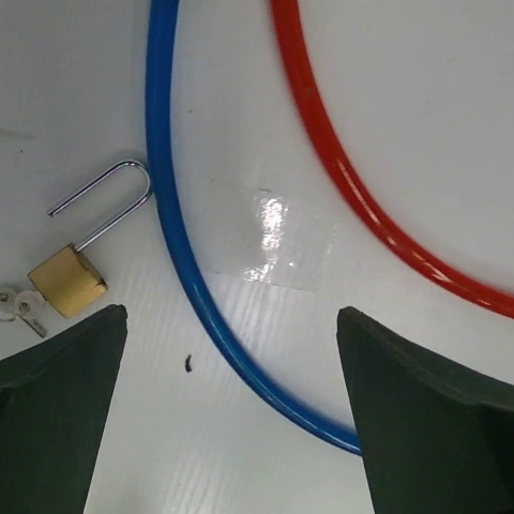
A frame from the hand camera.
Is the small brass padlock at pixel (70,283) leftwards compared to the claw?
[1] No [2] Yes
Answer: 2
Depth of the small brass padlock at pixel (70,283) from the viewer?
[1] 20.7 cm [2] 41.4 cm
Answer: 1
